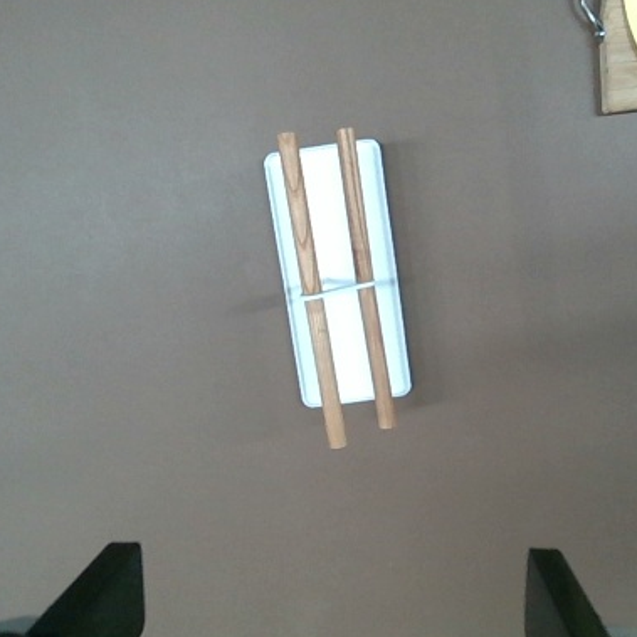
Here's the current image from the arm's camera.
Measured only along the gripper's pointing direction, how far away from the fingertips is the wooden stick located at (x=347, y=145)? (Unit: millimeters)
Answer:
344 millimeters ahead.
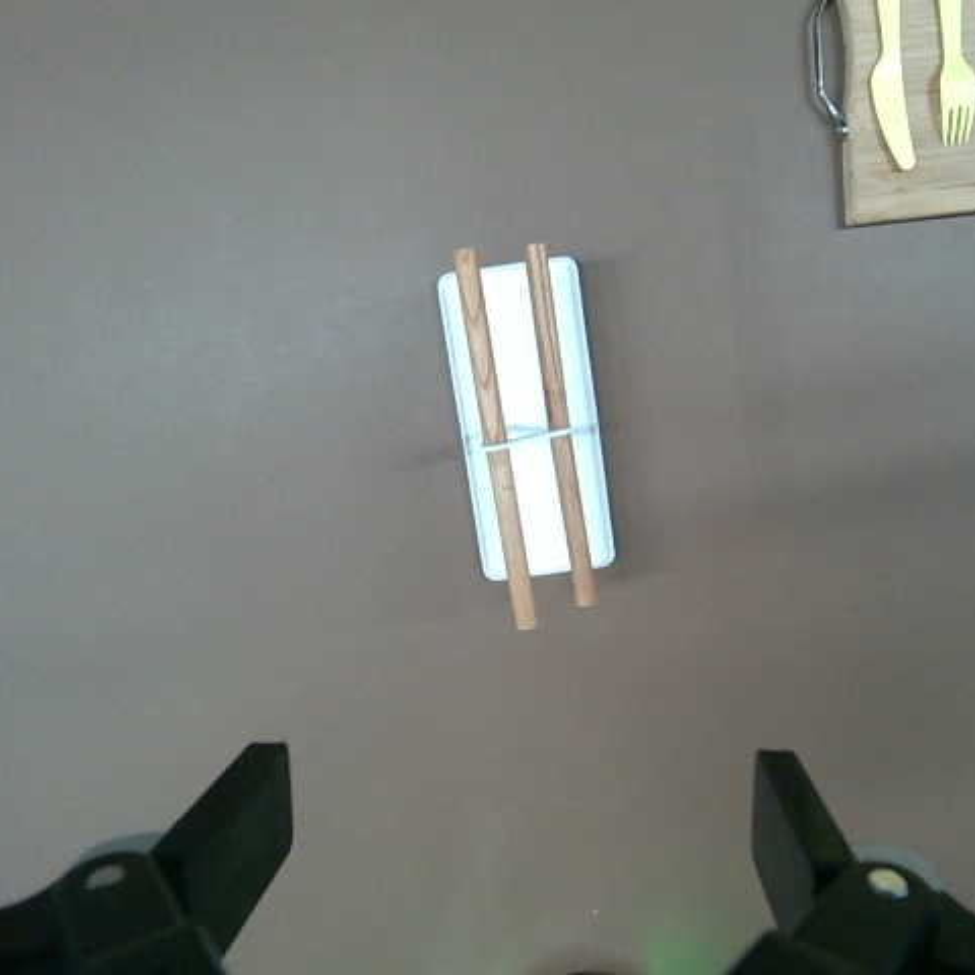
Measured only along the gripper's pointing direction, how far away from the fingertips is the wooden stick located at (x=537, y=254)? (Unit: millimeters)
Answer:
345 millimeters ahead.
